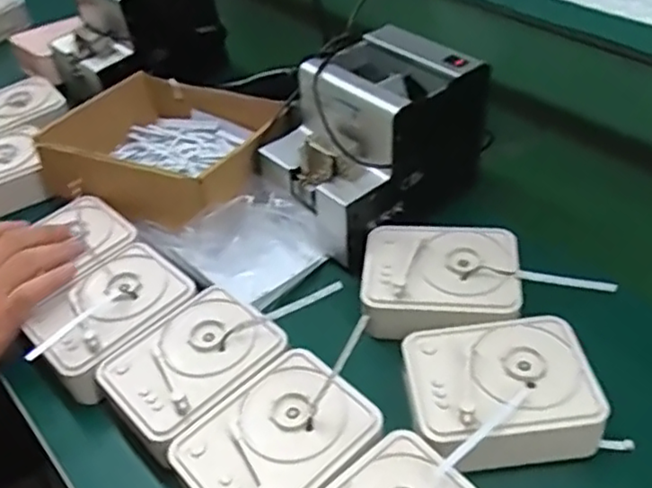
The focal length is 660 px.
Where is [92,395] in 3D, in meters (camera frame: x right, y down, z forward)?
(-0.186, 0.120, 0.523)

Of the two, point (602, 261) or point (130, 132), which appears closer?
point (602, 261)

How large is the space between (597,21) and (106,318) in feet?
2.705

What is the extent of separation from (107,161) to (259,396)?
29.0 centimetres

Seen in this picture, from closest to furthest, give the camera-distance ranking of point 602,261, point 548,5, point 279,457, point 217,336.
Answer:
point 279,457
point 217,336
point 602,261
point 548,5

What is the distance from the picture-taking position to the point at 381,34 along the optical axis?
65.6cm

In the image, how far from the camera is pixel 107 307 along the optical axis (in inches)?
21.41

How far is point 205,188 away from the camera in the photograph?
59.1 centimetres

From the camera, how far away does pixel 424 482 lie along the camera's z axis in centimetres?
41.4

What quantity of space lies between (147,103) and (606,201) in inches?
20.83

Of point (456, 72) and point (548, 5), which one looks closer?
point (456, 72)

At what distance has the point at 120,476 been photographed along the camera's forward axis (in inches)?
22.28

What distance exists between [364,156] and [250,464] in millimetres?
284

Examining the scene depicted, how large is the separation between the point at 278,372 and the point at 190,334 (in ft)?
0.268

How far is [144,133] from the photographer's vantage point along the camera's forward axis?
2.517 ft

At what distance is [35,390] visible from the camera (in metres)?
0.541

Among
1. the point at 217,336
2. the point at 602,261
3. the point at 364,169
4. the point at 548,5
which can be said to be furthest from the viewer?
the point at 548,5

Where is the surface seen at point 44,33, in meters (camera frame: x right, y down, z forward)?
(-0.393, -0.294, 0.917)

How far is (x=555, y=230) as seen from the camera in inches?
26.84

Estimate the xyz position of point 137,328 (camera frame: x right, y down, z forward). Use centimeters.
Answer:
(-15.2, 6.9, 53.2)

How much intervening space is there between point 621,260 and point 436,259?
0.791ft

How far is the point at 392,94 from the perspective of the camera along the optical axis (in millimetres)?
622

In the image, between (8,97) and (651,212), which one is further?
(8,97)
